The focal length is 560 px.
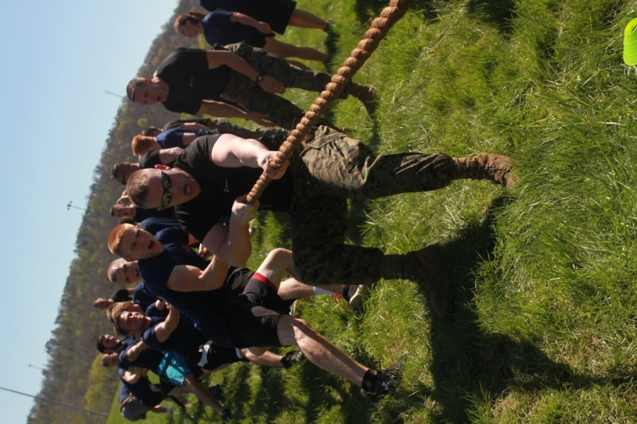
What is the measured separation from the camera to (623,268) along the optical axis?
8.86 feet

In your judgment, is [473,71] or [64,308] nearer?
[473,71]

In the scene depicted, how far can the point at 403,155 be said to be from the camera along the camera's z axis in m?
3.52

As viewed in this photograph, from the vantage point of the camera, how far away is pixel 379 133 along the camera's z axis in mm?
5676

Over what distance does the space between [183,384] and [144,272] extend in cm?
308

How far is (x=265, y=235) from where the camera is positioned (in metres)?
7.49

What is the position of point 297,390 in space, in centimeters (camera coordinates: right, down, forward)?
(-22, 182, 570)

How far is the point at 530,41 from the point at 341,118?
3.25m

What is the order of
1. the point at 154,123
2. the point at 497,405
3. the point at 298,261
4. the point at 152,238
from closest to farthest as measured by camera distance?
the point at 497,405
the point at 298,261
the point at 152,238
the point at 154,123

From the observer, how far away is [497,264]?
141 inches

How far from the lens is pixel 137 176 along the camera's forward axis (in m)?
3.80

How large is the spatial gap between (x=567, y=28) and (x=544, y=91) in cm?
42

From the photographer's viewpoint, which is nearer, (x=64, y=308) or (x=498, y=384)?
(x=498, y=384)

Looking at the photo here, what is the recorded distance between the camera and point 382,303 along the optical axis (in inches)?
184

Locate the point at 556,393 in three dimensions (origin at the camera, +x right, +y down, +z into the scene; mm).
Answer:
(1246, 950, 2932)

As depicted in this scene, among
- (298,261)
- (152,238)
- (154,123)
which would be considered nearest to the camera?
(298,261)

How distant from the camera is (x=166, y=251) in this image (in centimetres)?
505

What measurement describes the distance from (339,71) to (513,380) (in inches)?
79.2

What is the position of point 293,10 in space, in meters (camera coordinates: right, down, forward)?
(-0.33, -2.68, 7.45)

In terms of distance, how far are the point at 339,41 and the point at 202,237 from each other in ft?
15.6

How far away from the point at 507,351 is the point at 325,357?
1469mm

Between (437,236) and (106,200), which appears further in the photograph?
(106,200)

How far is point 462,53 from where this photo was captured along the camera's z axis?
4.70 meters
